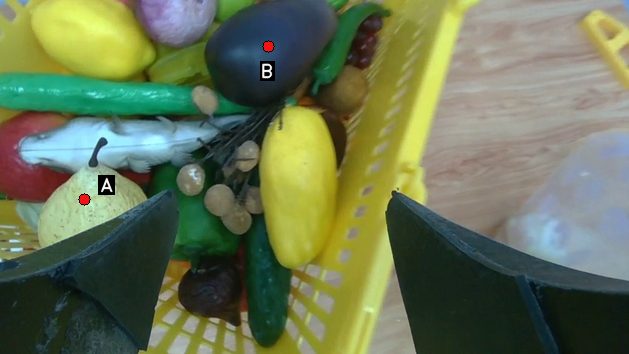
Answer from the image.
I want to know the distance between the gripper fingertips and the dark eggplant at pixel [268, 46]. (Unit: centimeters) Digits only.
15.7
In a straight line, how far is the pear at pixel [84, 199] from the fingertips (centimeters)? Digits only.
14.2
